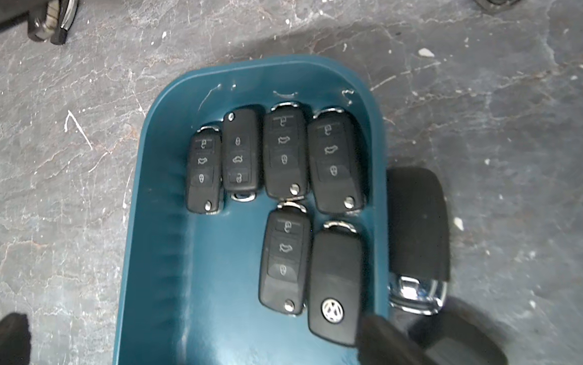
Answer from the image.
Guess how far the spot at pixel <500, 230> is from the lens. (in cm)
24
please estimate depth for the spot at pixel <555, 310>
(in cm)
23
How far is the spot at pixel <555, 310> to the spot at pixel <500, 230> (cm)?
4
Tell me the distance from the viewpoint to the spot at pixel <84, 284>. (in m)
0.32
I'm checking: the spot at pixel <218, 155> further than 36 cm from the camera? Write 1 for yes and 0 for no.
0
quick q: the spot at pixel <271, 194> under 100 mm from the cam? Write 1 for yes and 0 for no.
0
